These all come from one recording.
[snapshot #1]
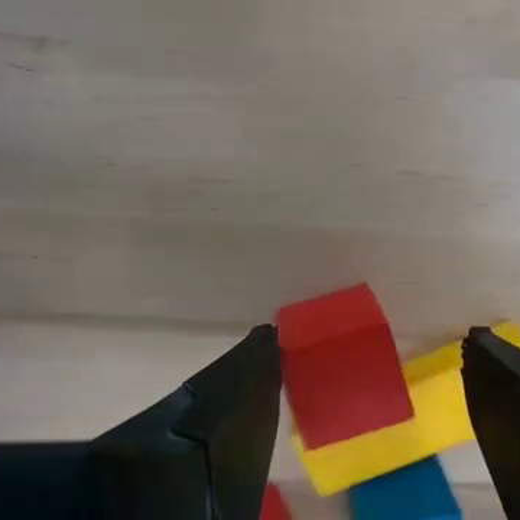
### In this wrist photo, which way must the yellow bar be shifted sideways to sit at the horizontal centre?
left

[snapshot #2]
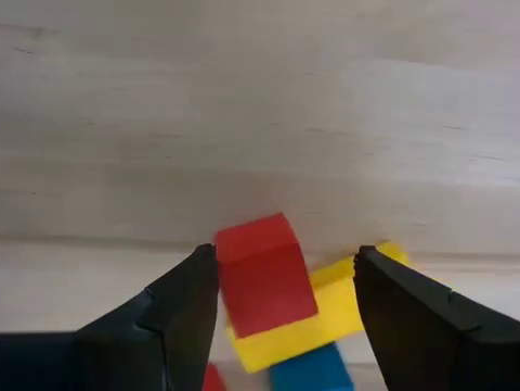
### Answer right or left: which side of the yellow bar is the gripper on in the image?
left

